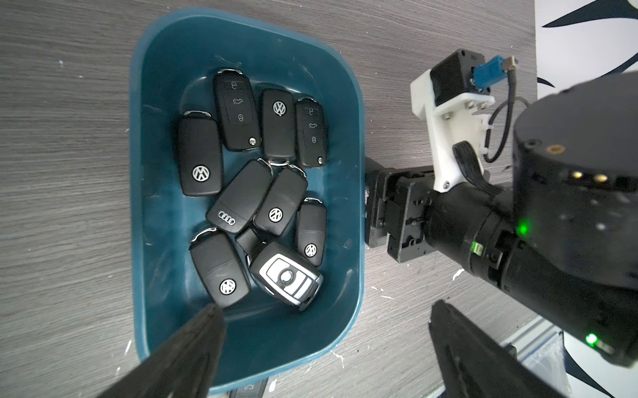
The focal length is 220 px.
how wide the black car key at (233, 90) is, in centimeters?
3.2
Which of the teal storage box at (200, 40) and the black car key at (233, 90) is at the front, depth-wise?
teal storage box
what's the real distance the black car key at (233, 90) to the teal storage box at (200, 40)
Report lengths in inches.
1.5
